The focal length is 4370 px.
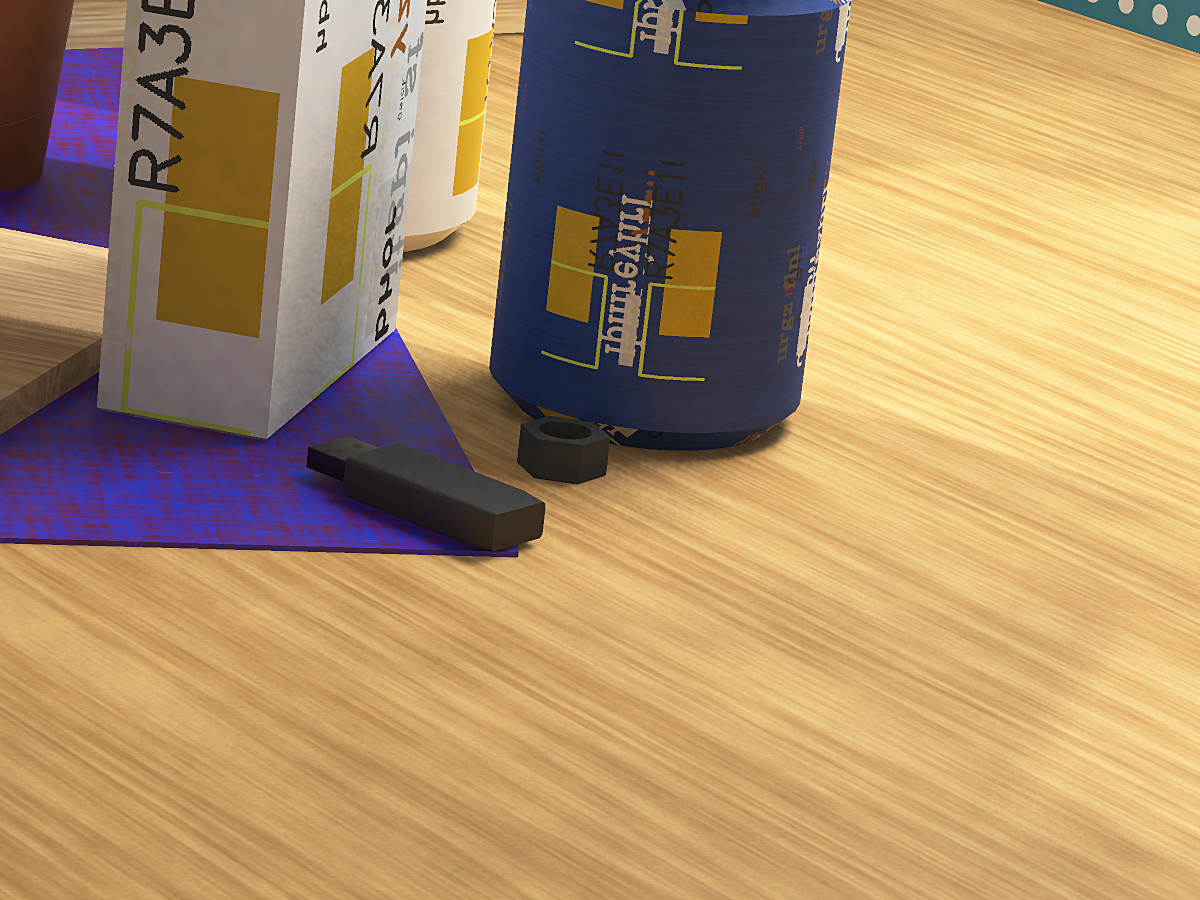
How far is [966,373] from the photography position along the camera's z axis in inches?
38.85

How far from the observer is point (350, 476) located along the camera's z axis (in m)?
0.85

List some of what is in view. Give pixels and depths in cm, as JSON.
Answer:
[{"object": "USB stick", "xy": [431, 492], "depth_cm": 84.2}]

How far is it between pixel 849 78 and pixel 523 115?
35.9 centimetres

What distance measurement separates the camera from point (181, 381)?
2.905 feet

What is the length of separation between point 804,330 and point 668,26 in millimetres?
79

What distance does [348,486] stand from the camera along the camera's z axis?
33.70 inches

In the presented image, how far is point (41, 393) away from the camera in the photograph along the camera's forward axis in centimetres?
88.8

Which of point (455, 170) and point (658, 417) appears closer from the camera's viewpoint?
point (658, 417)

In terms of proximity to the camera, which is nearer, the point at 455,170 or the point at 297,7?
the point at 297,7

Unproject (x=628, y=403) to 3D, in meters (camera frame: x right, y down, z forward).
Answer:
(0.006, -0.010, 0.901)

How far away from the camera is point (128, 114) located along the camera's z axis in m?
0.87

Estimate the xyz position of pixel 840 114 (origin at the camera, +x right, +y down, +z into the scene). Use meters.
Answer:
(0.067, -0.093, 1.209)

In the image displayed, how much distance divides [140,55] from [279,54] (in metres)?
0.03

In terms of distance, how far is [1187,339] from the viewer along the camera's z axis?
1.03 metres

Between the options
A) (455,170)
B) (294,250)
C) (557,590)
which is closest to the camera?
(557,590)

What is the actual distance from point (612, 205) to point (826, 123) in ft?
0.16

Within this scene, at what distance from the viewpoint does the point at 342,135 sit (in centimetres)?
89.8
